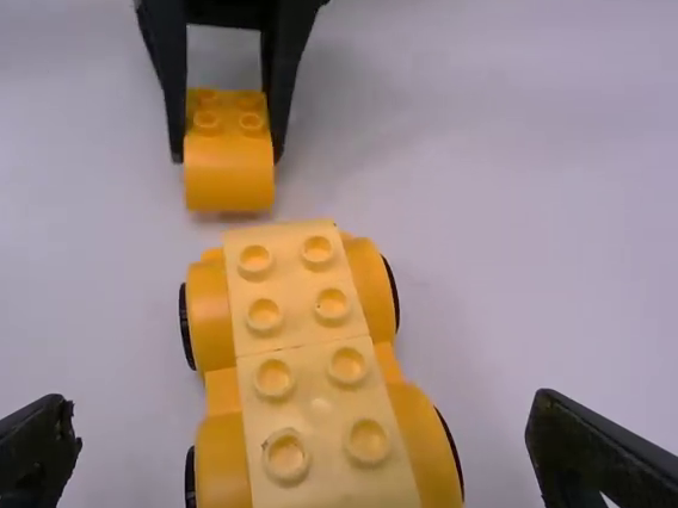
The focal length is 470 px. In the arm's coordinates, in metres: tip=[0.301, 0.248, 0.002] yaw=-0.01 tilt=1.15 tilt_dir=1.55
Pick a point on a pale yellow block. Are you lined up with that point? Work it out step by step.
Pale yellow block: pixel (321, 475)
Going straight down, the gripper lands at: (300, 422)
Error right in the picture ≈ 0.004 m
Error up in the picture ≈ -0.010 m
Picture right, in the arm's axes = (cos(yaw), sin(yaw)) = (cos(-0.01), sin(-0.01)) = (1.000, -0.010)
Picture up, in the arm's axes = (-sin(yaw), cos(yaw)) = (0.010, 1.000)
Move = error right × picture right + error up × picture up = 0.004 × (1.000, -0.010) + (-0.010) × (0.010, 1.000) = (0.004, -0.010) m
Goal = tip + move = (0.301, 0.248) + (0.004, -0.010) = (0.305, 0.238) m
Length of the move = √(0.004² + (-0.010)²) = 0.011 m
Lined up (within 0.02 m)? 0.011 < 0.02, so yes
